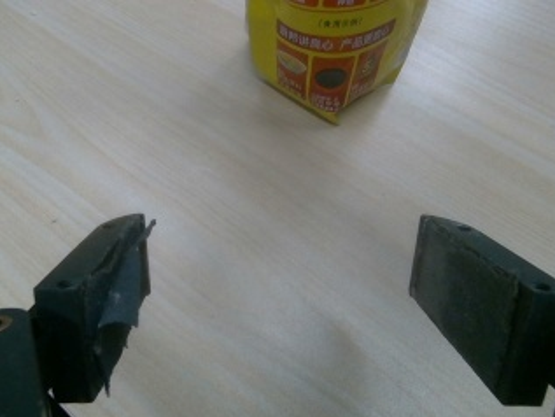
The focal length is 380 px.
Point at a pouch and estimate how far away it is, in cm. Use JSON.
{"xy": [333, 53], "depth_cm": 14.4}
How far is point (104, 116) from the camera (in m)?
0.172
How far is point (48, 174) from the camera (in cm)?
15.4
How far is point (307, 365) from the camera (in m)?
0.121
